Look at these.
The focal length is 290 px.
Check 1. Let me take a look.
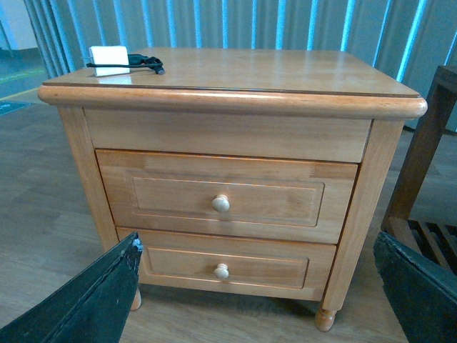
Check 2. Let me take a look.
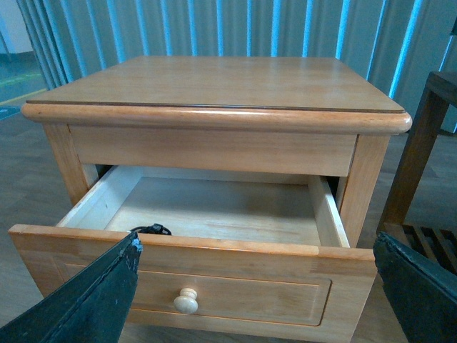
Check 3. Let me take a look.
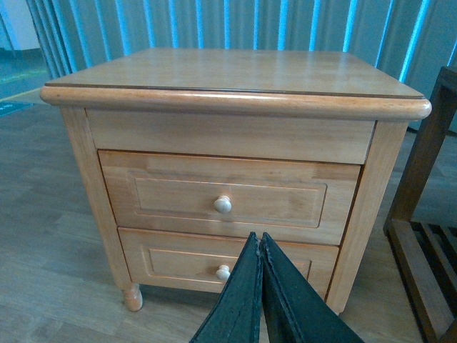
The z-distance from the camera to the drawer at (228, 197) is 42.1 centimetres.
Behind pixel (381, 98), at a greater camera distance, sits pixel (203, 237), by 15.4 centimetres.
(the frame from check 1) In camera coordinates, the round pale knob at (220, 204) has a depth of 41.0 centimetres.
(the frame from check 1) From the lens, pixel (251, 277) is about 51.8 centimetres away.
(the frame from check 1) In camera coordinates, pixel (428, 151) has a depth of 69.5 centimetres.
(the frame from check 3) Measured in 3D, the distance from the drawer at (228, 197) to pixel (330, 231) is 16.6 centimetres.
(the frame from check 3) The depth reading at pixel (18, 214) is 93.7 centimetres.
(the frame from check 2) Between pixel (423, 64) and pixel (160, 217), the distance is 155.2 centimetres.
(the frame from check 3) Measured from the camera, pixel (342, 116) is 32.8 centimetres away.
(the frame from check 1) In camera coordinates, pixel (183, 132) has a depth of 37.1 centimetres.
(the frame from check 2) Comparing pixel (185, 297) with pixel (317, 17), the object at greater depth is pixel (317, 17).
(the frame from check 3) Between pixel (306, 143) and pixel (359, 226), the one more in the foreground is pixel (306, 143).
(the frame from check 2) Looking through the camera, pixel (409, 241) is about 77.1 centimetres away.
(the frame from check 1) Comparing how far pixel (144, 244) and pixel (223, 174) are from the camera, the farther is pixel (144, 244).
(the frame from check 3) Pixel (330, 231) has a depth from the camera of 43.5 centimetres.
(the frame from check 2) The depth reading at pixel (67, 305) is 6.4 centimetres.
